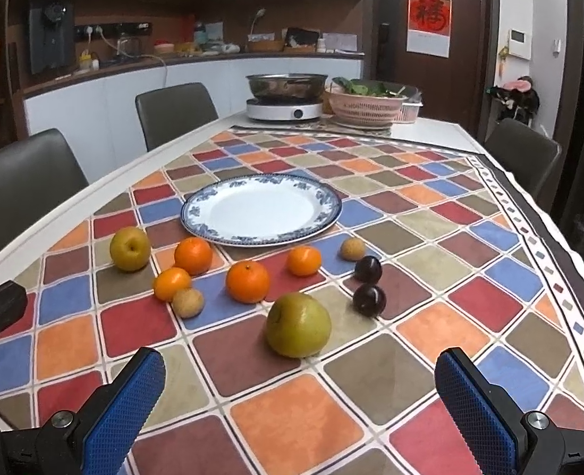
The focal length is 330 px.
[INFO] farthest of the point at column 79, row 308 and the point at column 279, row 351: the point at column 79, row 308
[INFO] the point at column 251, row 396 compared to the point at column 231, row 69, nearer: the point at column 251, row 396
[INFO] further back: the point at column 422, row 220 or the point at column 125, row 125: the point at column 125, row 125
[INFO] the point at column 560, row 216 camera depth: 1535 millimeters
